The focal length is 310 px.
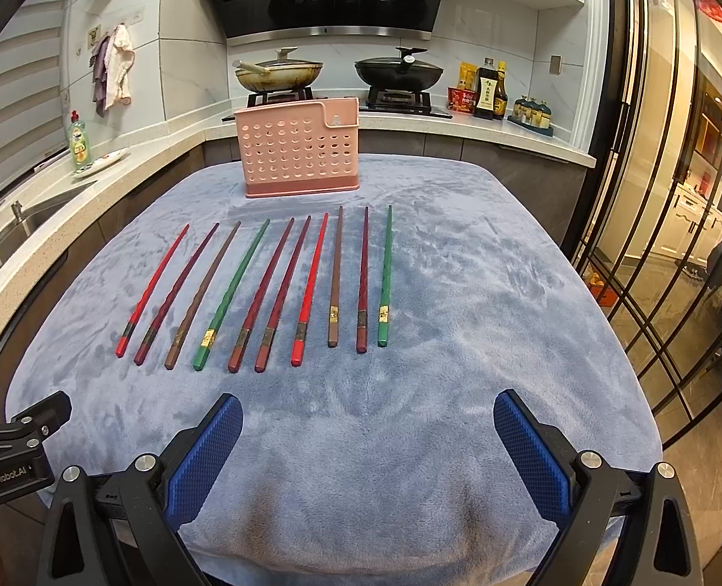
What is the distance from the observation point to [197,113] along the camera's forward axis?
0.913 meters

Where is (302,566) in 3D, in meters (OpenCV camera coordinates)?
(-0.033, 0.144, 0.114)

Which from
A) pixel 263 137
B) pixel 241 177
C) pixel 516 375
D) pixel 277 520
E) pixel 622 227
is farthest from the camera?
pixel 622 227

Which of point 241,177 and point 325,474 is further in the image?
point 241,177

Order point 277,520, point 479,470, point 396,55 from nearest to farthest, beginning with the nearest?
point 277,520, point 479,470, point 396,55

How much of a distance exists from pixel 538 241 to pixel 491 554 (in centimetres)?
37.2

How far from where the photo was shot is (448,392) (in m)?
0.201

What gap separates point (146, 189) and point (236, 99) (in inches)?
37.40

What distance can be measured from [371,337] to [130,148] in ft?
3.521

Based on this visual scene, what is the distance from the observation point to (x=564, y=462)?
62mm

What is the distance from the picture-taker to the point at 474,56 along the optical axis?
42.00 inches

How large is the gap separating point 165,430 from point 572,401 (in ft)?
0.996

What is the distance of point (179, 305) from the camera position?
0.892 feet

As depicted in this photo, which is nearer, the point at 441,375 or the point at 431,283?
the point at 441,375

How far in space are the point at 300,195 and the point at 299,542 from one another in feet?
1.468

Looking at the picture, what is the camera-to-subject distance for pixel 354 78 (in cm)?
116.8

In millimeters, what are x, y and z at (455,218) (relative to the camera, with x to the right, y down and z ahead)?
(127, -103, 402)

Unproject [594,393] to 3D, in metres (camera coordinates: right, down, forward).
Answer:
(0.190, 0.079, 0.189)

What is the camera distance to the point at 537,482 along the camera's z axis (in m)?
0.068

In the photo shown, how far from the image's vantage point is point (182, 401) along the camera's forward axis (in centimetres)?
19.2

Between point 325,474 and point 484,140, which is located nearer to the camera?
point 325,474

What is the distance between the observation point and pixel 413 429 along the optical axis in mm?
180

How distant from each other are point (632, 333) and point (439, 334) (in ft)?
3.518
